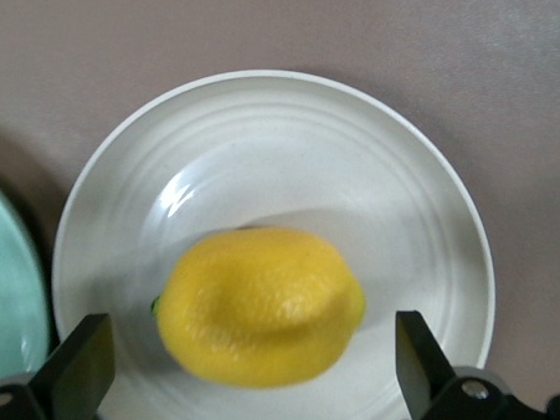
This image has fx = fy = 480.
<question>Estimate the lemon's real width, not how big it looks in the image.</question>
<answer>Edge to edge, the lemon spans 6.0 centimeters.</answer>
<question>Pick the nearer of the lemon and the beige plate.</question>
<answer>Of the lemon and the beige plate, the one in front from the camera's view is the lemon.</answer>
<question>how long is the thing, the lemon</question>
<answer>The overall length of the lemon works out to 8.6 centimeters.</answer>
